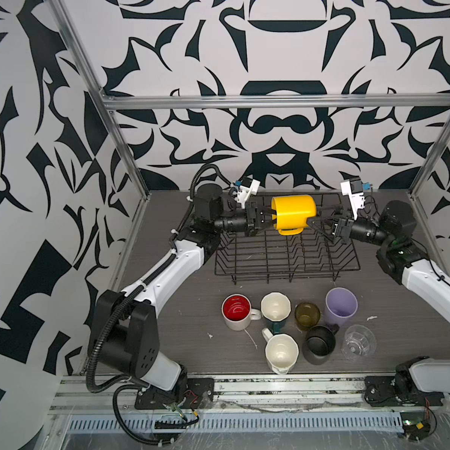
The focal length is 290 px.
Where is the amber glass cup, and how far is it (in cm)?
(307, 315), 87.6 cm
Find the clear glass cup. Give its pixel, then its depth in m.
(360, 342), 0.831 m
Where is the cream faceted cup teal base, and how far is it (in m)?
(276, 309), 0.878 m
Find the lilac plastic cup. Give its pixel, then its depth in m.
(341, 302), 0.814 m
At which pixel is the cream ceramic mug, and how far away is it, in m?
(282, 350), 0.811 m
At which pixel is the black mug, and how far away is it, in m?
(318, 347), 0.829 m
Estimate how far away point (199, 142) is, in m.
1.09
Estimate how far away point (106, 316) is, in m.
0.45
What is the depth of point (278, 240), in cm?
105.1
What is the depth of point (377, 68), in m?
0.89
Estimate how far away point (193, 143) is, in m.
1.10
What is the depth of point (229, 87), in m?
0.93
